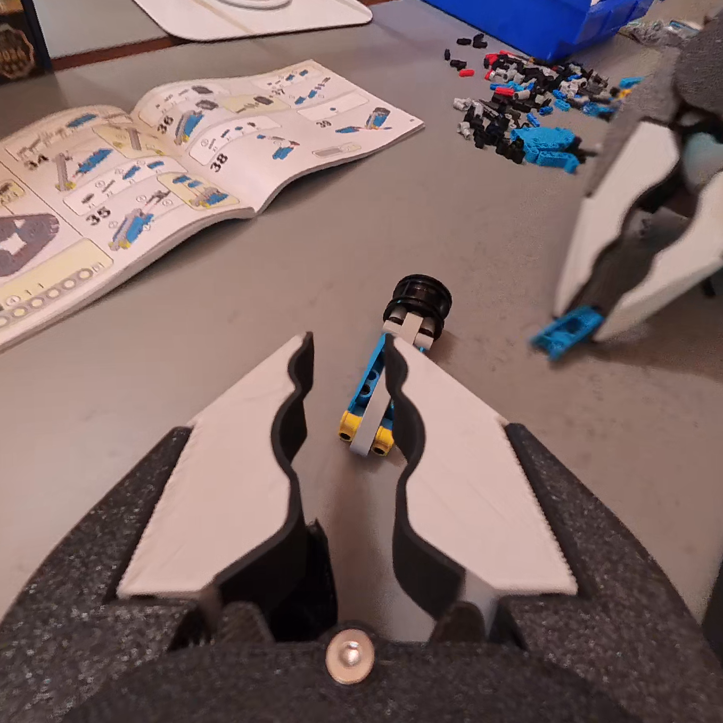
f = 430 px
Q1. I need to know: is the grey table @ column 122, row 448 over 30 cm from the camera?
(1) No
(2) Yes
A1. (1)

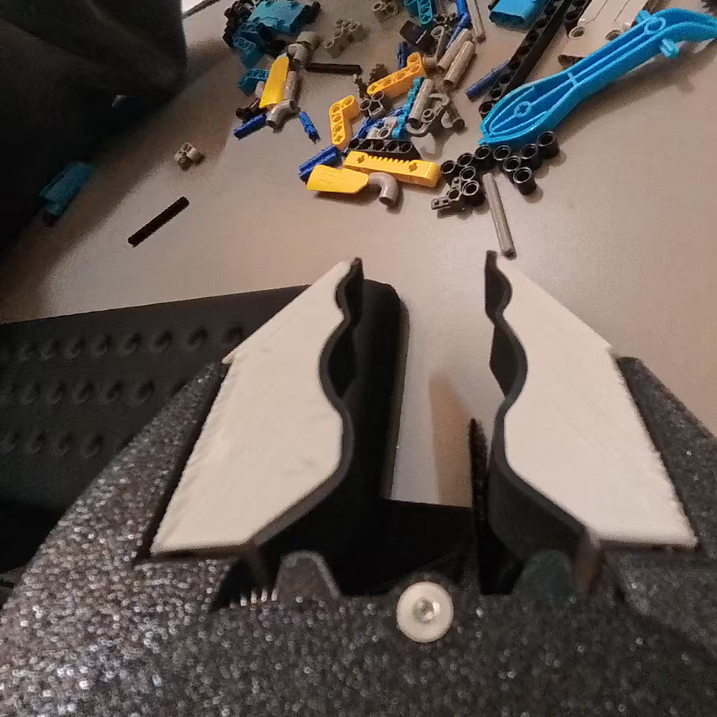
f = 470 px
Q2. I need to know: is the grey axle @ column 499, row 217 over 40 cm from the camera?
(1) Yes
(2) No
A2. (2)

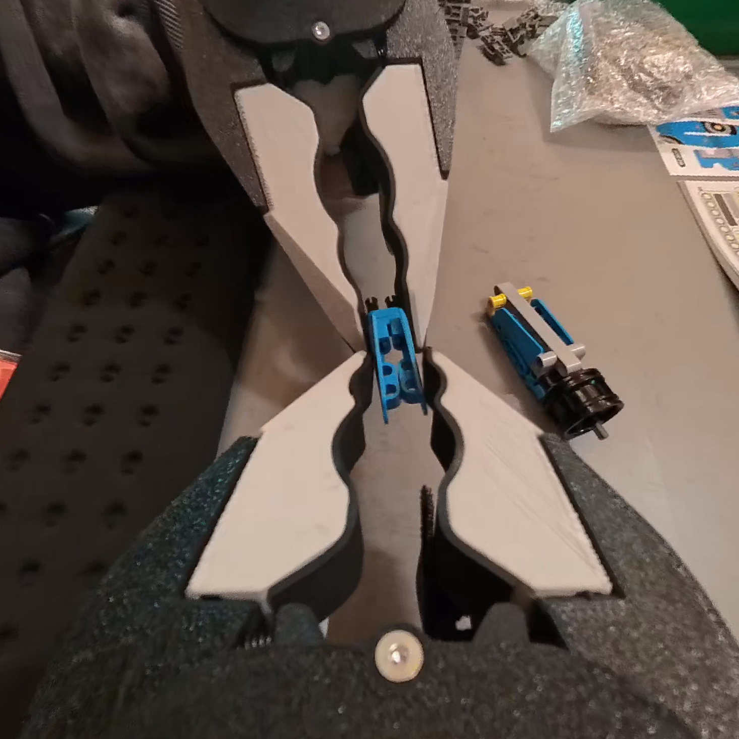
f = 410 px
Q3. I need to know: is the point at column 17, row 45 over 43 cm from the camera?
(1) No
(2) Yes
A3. (1)

